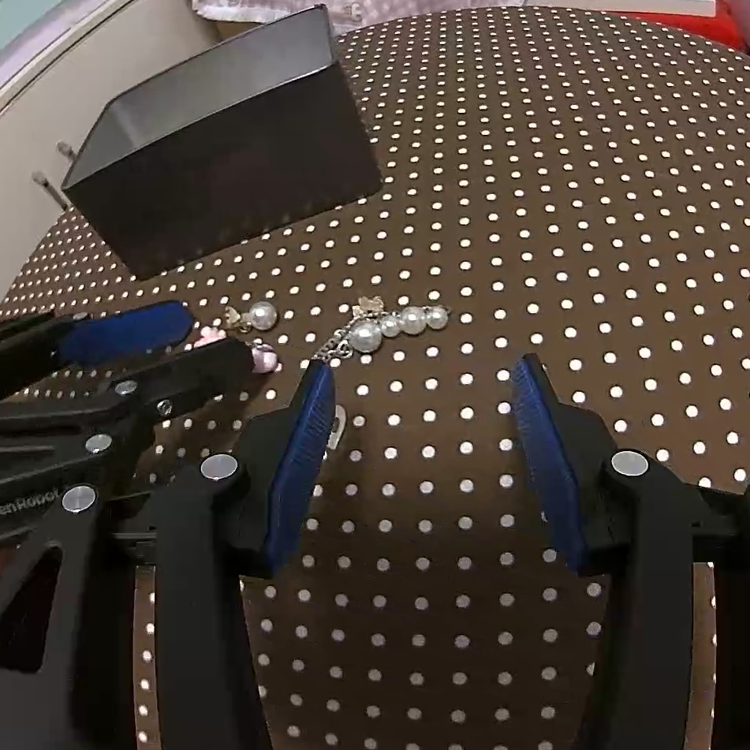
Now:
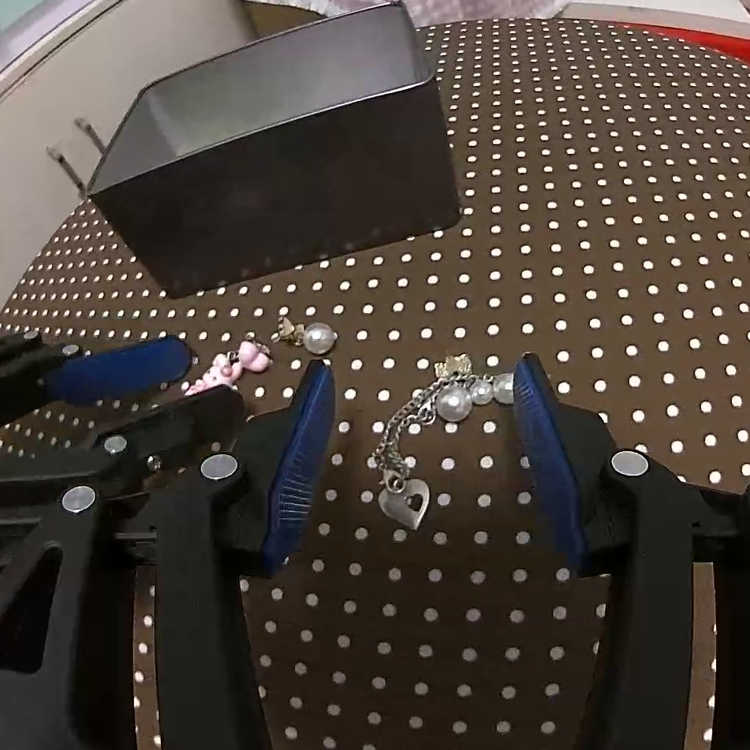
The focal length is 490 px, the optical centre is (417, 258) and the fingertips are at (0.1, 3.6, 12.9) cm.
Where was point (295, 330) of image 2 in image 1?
[239, 318]
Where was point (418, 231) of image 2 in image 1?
[344, 200]
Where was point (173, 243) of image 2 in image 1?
[138, 228]
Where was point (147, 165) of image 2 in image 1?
[110, 159]
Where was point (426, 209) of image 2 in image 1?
[348, 179]
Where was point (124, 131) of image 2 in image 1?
[92, 137]
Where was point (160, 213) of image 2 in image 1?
[124, 201]
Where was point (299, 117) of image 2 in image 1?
[231, 105]
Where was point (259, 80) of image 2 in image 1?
[204, 80]
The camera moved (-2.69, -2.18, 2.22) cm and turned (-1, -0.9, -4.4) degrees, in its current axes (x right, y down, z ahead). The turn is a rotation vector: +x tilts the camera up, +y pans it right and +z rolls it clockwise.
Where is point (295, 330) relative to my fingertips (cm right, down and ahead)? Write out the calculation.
Same point in image 1: (239, 318)
Lens distortion: small
With the camera's turn undone = (239, 318) rotated by (1, 0.9, 4.4) degrees = (244, 296)
Parallax in x = 244 - 295 = -51 px
Pixels from centre = 244 - 417 = -173 px
Depth = (focal length * move right - pixels from centre * move ahead) / parallax = (490 * (-2.69) - (-173) * 2.22) / (-51) = (-1318.1 - (-384.06)) / (-51) = -934.04 / (-51) = 18.3 cm
Right of the camera ≈ -4.7 cm
Down from the camera ≈ 2.8 cm
From the fingertips = (right, down, depth) - fingertips = (-4.7, 2.8, 18.3) - (0.1, 3.6, 12.9) = (-4.8, -0.8, 5.4) cm
Would the fingertips close on that exact spot? no
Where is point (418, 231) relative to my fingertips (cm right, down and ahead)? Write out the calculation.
Same point in image 1: (344, 200)
Lens distortion: small
With the camera's turn undone = (344, 200) rotated by (1, 0.9, 4.4) degrees = (357, 186)
Parallax in x = 357 - 418 = -61 px
Pixels from centre = 357 - 417 = -60 px
Depth = (focal length * move right - pixels from centre * move ahead) / parallax = (490 * (-2.69) - (-60) * 2.22) / (-61) = (-1318.1 - (-133.2)) / (-61) = -1184.9 / (-61) = 19.4 cm
Right of the camera = (x - centre x) * depth / focal length = (418 - 417) * 19.4 / 490 = 0.0 cm
Down from the camera = (y - centre y) * depth / focal length = (231 - 258) * 19.4 / 490 = -1.1 cm
From the fingertips = (right, down, depth) - fingertips = (0.0, -1.1, 19.4) - (0.1, 3.6, 12.9) = (-0.1, -4.7, 6.5) cm
Would the fingertips close on that exact spot? no
